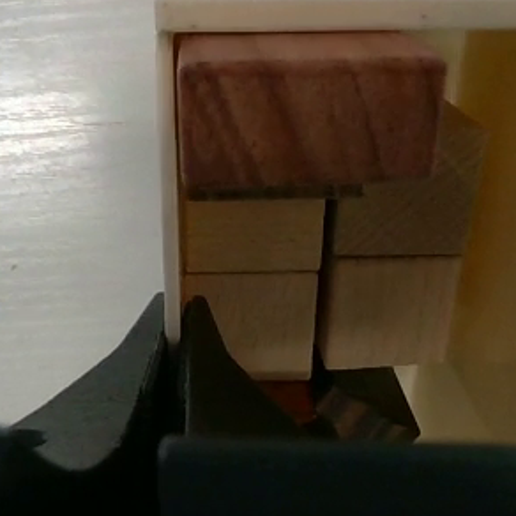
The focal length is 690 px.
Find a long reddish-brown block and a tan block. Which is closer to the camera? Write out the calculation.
Long reddish-brown block: pixel (287, 112), depth ≈ 9.6 cm
Tan block: pixel (384, 315), depth ≈ 14.3 cm
Comparison: 9.6 < 14.3
Closer to the camera: long reddish-brown block
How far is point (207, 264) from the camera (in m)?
0.137
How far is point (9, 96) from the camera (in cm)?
16.8
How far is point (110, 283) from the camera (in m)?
0.192
